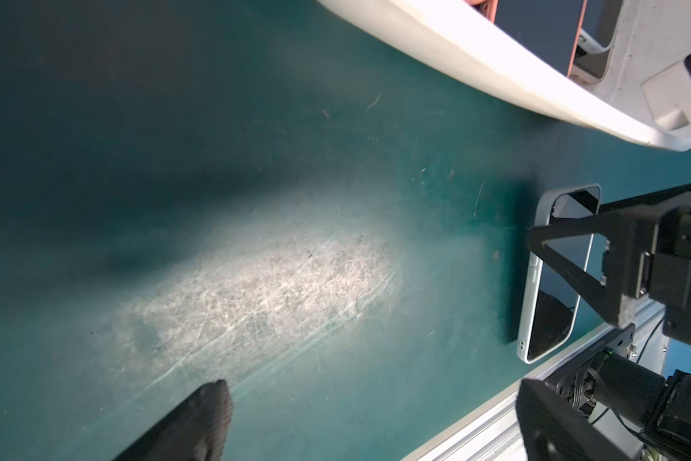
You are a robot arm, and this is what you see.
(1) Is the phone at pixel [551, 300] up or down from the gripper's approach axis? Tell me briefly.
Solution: The gripper should go down.
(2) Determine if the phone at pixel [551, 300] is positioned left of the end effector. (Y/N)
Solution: N
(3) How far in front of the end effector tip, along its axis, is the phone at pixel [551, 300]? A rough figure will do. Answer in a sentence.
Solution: Ignoring sideways offset, the phone at pixel [551, 300] is ahead of the fingertips along the gripper's axis by 145 mm.
